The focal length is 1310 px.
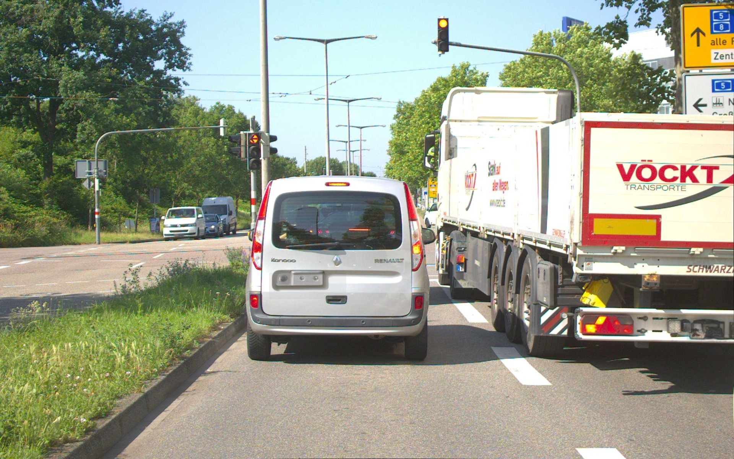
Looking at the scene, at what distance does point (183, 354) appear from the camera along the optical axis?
11.4 m

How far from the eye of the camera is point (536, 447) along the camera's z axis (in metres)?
8.26

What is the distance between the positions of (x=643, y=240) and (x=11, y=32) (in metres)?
74.7

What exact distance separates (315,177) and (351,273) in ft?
3.63

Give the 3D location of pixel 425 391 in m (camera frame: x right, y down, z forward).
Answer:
(0.50, 1.36, 10.79)

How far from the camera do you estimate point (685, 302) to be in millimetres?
13159

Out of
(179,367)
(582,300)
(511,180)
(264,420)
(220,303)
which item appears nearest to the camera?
(264,420)

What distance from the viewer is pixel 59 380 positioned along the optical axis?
8.93m

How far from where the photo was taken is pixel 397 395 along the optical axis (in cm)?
1052

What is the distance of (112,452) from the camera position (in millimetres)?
7878

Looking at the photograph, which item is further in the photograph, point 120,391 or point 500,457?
point 120,391

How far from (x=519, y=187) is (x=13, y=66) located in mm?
64760

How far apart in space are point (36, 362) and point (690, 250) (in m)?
5.04

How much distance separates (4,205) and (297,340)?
159 ft

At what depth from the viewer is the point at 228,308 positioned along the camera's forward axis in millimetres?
15933

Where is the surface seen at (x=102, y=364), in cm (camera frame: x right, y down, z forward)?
(-202, 107, 1009)

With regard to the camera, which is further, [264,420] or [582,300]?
[582,300]

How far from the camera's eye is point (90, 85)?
7583cm

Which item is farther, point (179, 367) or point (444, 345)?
point (444, 345)

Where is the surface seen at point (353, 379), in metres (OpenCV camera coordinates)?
(-0.10, 1.34, 11.48)

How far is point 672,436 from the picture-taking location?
881 centimetres

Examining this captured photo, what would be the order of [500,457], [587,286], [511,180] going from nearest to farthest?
1. [500,457]
2. [587,286]
3. [511,180]

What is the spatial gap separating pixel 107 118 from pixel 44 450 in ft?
228
